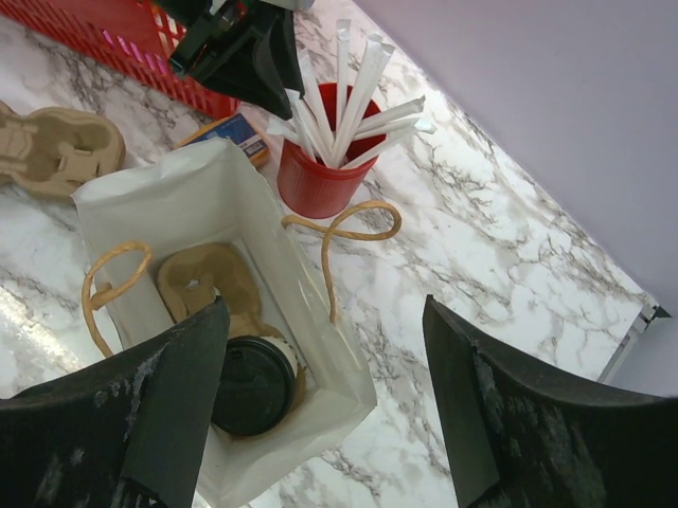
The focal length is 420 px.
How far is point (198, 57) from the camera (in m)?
0.284
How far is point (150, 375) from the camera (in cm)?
9.0
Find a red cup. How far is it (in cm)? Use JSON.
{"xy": [314, 189], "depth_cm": 48.0}
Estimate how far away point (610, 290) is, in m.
0.642
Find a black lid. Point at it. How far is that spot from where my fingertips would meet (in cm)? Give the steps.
Where the fingertips would meet: pixel (324, 311), depth ~ 14.9 cm
Black lid: pixel (255, 396), depth ~ 37.2 cm
Ahead = object depth - fingertip depth = 37.2 - 14.9 = 22.3 cm
Right of the fingertips ~ -7.1 cm
Down from the fingertips ~ 10.6 cm
Distance = sqrt(ahead**2 + right**2 + down**2) = sqrt(22.3**2 + (-7.1)**2 + 10.6**2) = 25.7 cm
